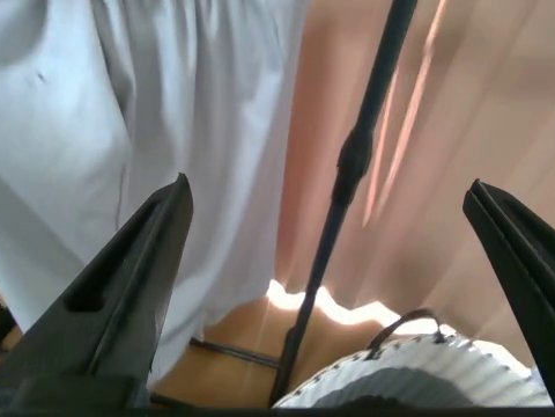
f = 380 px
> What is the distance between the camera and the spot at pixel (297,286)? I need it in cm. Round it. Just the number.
113
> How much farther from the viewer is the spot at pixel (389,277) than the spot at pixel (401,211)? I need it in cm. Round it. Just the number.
15
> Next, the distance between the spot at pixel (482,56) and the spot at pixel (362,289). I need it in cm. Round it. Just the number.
71
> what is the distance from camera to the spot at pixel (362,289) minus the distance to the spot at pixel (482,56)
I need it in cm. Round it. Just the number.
50
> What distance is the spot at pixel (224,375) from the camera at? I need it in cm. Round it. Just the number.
93
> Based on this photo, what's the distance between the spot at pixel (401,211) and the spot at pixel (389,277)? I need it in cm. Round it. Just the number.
24
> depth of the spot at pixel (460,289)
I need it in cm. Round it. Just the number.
98
